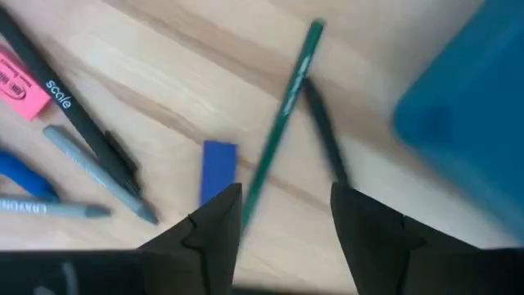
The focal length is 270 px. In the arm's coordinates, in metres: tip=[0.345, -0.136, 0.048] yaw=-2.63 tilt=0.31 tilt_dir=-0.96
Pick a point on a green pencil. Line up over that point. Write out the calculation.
Green pencil: at (282, 111)
Spot straight below the gripper: (283, 177)
Gap right in the picture ≈ 0.000 m
Gap up in the picture ≈ 0.040 m
Picture right, in the arm's axes = (cos(yaw), sin(yaw)) = (cos(-2.63), sin(-2.63)) = (-0.872, -0.490)
Picture up, in the arm's axes = (-sin(yaw), cos(yaw)) = (0.490, -0.872)
Move = gap right · picture right + gap up · picture up = 0.000 · (-0.872, -0.490) + 0.040 · (0.490, -0.872) = (0.020, -0.035) m
New position = tip + move = (0.345, -0.136) + (0.020, -0.035) = (0.365, -0.171) m
Length of the move = √(0.020² + (-0.035)²) = 0.040 m
Lined up before moving (within 0.02 m)? 0.040 ≥ 0.02, so no
